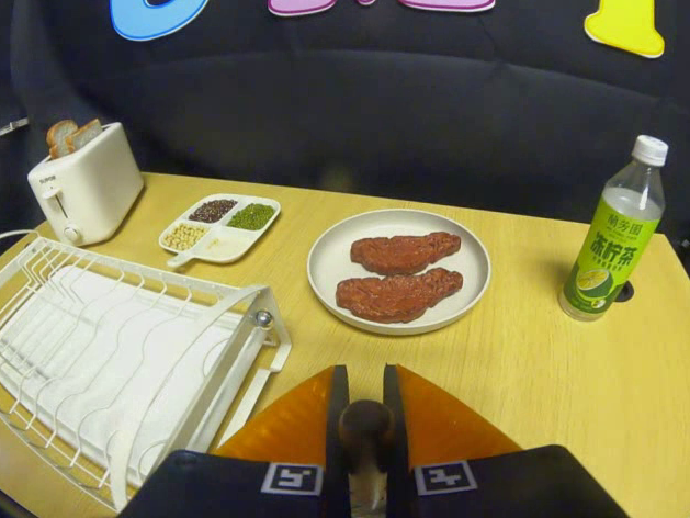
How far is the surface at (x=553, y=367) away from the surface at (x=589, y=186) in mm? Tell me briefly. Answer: That's roughly 394 mm.
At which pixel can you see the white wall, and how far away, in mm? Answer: I'd need a view that shows the white wall, and this one doesn't.
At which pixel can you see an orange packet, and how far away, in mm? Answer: This photo doesn't show any orange packet.
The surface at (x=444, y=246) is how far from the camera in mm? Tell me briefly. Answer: That's 383 mm.
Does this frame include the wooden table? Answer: Yes.
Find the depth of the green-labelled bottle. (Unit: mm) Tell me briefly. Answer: 236 mm or so.
